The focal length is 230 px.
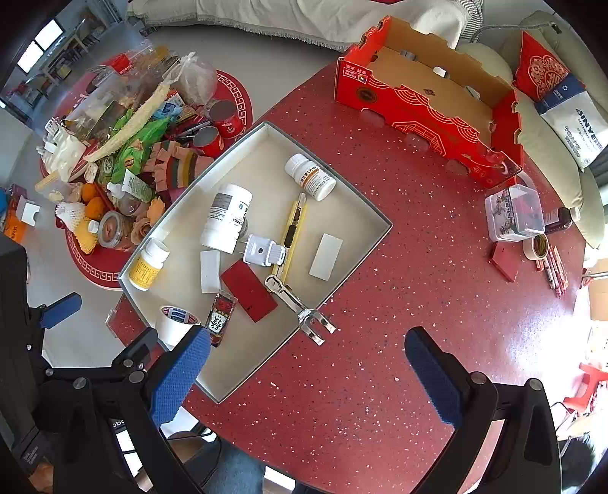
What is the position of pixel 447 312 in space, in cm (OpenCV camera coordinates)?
(18.8, 7.0, 26.7)

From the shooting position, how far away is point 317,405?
0.255 m

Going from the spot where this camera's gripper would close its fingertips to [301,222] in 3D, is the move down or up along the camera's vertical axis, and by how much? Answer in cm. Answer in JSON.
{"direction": "up", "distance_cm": 7.9}

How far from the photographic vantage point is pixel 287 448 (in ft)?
0.804

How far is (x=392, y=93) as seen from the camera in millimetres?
235

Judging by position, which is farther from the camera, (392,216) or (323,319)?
(392,216)

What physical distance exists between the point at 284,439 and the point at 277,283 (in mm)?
220

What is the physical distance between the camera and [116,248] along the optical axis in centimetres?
41.0

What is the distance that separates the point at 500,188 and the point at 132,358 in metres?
0.509

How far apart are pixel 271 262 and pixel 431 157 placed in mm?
280

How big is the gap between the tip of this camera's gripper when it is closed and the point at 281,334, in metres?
0.145

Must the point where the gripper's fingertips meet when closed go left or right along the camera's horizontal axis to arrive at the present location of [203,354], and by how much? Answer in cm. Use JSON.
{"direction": "left", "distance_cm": 5.2}

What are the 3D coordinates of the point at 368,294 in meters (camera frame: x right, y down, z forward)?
(0.074, 0.042, 0.271)

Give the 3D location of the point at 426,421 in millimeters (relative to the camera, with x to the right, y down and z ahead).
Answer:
(175, 236, 247)

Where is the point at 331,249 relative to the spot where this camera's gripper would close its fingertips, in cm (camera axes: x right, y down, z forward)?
(2.8, -4.8, 13.4)

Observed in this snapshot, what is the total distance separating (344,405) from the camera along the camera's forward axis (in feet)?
0.834

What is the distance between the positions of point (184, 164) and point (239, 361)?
0.427 m

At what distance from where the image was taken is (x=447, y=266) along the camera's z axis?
275 millimetres

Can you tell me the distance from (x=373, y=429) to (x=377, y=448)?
0.042 meters

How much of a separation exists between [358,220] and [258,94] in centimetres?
92.0

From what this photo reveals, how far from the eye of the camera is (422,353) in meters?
0.090

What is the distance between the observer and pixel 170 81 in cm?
39.4

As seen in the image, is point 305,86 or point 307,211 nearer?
point 307,211

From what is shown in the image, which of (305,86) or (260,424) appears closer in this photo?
(260,424)

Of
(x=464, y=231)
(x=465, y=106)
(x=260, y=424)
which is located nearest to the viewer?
(x=260, y=424)

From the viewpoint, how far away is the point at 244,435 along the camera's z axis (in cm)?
24.8

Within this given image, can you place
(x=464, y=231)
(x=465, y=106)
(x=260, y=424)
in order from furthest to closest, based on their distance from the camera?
(x=465, y=106) > (x=464, y=231) > (x=260, y=424)
